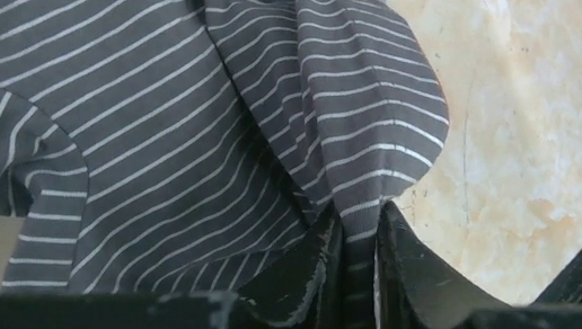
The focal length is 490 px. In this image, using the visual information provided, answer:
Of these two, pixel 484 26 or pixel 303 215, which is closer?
pixel 303 215

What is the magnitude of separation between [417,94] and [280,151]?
49 millimetres

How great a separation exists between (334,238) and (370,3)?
0.308ft

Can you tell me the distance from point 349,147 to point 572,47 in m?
0.297

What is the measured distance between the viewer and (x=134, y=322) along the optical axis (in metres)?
0.035

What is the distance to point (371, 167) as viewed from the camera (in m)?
0.127

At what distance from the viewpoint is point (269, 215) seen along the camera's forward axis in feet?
0.581

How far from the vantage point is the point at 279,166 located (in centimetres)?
18.0

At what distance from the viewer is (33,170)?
0.144 m

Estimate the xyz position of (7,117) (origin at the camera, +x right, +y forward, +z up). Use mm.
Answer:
(-73, 138, 12)

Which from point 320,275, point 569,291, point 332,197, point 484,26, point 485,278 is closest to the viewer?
point 320,275

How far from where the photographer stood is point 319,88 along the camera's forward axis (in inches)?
5.52

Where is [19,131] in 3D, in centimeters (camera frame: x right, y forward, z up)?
(-7.1, 14.0, 0.9)

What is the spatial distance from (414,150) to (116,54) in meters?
0.092

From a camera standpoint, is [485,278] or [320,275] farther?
[485,278]

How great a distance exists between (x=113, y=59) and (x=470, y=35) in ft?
0.684

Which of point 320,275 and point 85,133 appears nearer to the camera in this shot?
point 320,275

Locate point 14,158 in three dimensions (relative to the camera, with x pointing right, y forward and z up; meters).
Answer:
(-0.072, 0.139, 0.002)

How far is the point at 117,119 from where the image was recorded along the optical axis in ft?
0.495

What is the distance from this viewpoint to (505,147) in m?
0.280

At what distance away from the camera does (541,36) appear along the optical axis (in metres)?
0.317

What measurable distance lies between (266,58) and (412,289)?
0.104 meters

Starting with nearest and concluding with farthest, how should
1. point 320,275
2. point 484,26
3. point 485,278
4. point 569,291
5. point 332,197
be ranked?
point 320,275
point 332,197
point 485,278
point 484,26
point 569,291
